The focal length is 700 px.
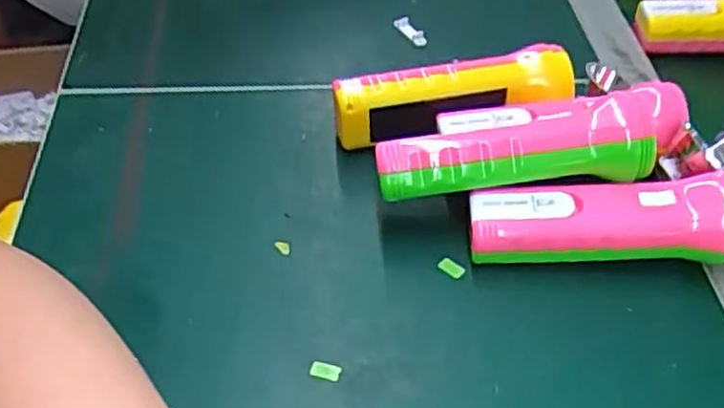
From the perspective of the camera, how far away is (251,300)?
0.383m

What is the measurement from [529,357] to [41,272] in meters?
0.234

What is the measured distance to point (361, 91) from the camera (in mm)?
448

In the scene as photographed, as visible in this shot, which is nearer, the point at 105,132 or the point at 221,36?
the point at 105,132

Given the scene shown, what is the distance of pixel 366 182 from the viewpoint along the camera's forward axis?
44.5 cm

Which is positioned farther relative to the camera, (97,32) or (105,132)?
(97,32)

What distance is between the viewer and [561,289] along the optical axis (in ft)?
1.263

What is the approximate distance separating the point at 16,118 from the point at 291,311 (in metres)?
0.507

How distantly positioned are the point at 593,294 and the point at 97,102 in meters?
0.341

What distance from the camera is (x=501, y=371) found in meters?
0.353

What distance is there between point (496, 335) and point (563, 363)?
3.8 centimetres

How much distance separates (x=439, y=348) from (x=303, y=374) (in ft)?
0.236

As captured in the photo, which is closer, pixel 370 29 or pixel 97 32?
pixel 97 32

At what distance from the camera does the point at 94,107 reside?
0.489m

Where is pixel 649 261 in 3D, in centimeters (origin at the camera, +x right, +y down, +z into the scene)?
(16.4, 3.2, 38.4)

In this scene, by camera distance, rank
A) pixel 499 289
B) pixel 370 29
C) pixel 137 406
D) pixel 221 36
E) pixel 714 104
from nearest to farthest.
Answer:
pixel 137 406
pixel 499 289
pixel 714 104
pixel 370 29
pixel 221 36

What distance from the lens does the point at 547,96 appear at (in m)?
0.438

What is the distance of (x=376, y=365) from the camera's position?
13.89 inches

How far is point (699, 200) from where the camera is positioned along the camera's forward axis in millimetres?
370

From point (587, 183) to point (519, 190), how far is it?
1.56 inches

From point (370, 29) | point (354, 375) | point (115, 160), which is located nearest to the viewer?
point (354, 375)

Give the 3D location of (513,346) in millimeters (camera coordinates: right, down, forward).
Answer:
(81, 76, 361)

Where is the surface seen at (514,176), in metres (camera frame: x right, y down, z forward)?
(0.085, -0.015, 0.384)
